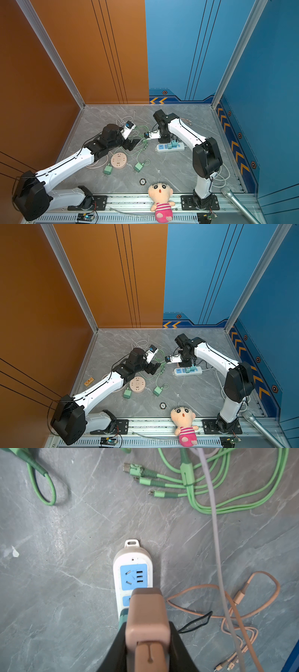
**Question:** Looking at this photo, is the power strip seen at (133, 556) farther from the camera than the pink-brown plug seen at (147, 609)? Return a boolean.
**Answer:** True

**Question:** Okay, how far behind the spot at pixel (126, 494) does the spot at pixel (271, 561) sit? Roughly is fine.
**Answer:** Estimated 3 in.

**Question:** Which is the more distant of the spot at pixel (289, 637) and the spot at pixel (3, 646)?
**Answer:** The spot at pixel (289, 637), I'd say.

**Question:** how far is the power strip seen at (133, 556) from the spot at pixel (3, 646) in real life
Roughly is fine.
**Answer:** My estimate is 10 in.

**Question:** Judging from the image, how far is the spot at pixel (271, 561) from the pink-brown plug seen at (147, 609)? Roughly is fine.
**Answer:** About 11 in, straight-line.

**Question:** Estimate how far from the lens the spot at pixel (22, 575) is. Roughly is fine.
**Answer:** Roughly 7 in.

